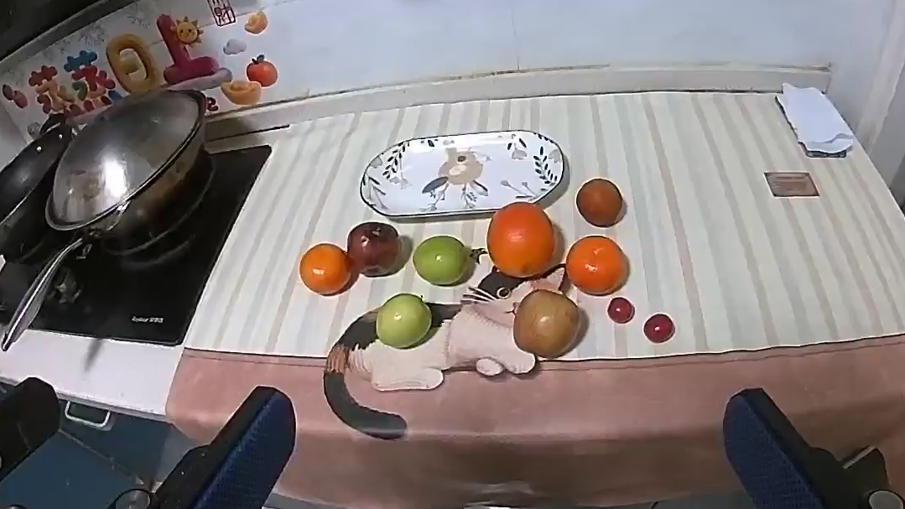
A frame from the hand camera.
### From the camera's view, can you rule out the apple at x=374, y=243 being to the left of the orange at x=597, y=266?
No.

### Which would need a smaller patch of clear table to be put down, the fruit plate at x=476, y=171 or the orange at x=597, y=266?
The orange.

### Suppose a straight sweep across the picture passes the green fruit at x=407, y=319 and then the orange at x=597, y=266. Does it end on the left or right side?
Right.

